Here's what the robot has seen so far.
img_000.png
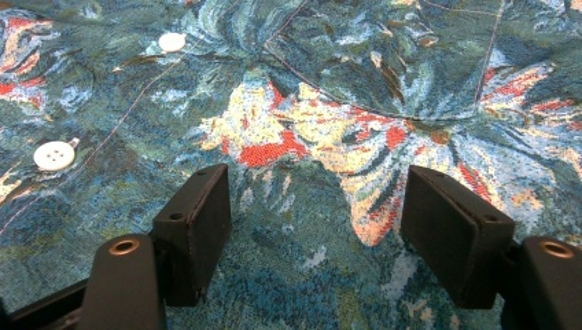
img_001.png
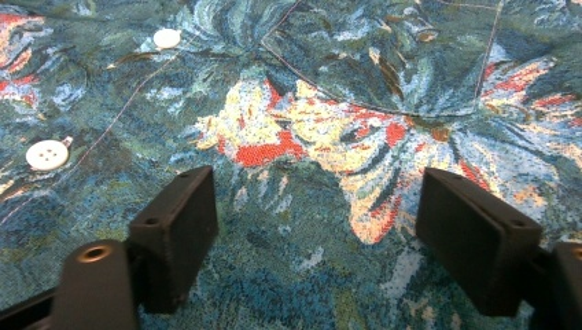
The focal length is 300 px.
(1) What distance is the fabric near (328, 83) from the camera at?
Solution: ~135 millimetres
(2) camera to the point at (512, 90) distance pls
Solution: ~124 millimetres
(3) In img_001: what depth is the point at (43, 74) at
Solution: ~142 millimetres
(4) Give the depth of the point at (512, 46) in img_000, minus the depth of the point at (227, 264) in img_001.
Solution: 43 millimetres
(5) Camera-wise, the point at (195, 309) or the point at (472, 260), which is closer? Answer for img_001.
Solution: the point at (472, 260)
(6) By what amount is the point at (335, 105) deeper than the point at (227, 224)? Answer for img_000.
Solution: ~36 millimetres
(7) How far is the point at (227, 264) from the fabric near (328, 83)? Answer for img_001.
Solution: ~88 millimetres
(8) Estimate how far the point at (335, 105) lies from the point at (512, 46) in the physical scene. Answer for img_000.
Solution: ~91 millimetres
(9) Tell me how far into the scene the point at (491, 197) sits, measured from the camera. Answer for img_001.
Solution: ~69 millimetres
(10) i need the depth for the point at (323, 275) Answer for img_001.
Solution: ~96 millimetres
